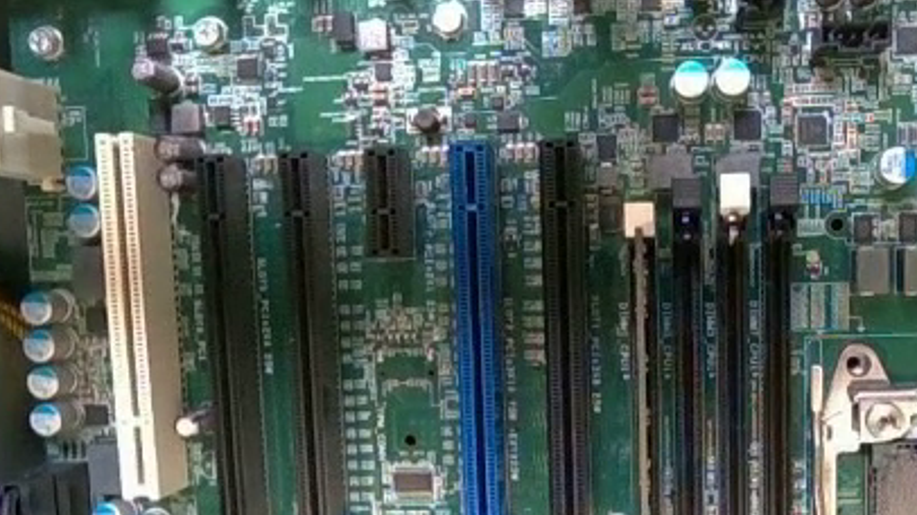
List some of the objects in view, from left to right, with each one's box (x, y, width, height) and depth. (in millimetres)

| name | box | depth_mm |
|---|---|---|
| white expansion slot | [95, 133, 92, 366] | 202 |
| silver capacitor | [131, 56, 52, 41] | 205 |
| black expansion slot | [364, 147, 52, 111] | 202 |

